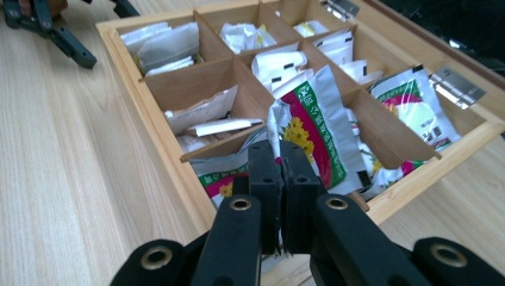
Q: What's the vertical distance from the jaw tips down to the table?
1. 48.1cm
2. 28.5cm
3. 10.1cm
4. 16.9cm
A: 3.
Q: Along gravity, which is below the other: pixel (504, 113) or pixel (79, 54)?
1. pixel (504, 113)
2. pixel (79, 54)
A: 2.
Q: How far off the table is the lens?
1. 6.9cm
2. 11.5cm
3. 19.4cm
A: 3.
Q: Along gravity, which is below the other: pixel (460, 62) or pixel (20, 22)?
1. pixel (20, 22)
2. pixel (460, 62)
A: 1.
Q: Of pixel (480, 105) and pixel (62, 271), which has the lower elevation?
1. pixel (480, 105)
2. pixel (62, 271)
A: 2.
